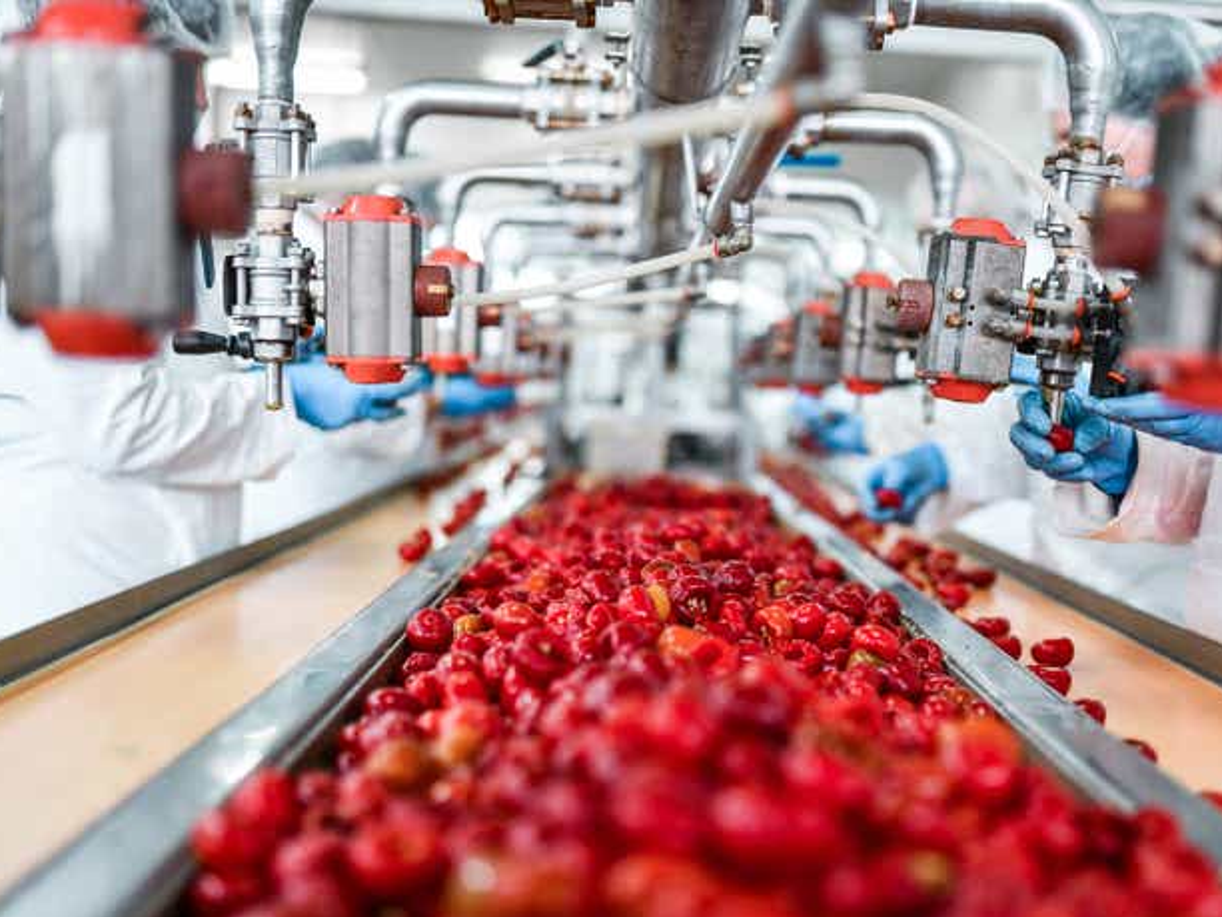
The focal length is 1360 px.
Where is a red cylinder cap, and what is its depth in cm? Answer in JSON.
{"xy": [96, 336], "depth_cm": 72.4}
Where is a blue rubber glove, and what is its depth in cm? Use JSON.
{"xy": [1219, 426], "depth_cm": 112.3}
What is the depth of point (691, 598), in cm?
116.4
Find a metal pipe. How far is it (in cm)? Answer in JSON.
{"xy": [907, 136], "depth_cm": 163.3}
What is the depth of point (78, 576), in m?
1.552
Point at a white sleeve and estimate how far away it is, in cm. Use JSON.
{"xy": [168, 422], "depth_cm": 158.1}
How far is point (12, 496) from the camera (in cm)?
153.8
